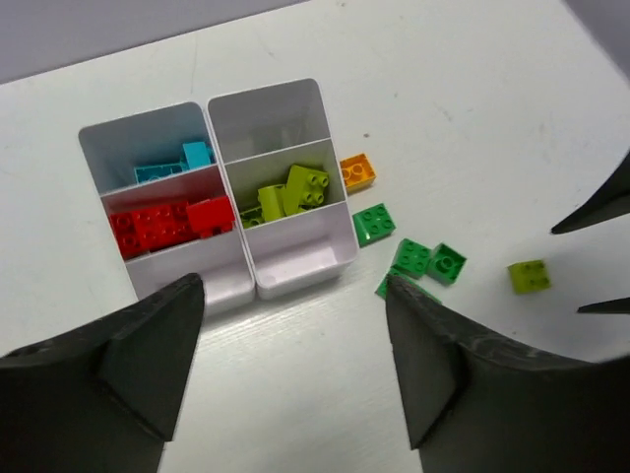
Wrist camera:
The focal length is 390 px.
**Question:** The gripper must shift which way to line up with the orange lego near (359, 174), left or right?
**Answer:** I'm going with right.

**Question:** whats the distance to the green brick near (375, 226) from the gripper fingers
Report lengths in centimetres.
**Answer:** Around 27.0 centimetres to the green brick near (375, 226).

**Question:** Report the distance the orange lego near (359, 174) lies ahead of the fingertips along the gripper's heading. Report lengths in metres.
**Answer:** About 0.243 metres.

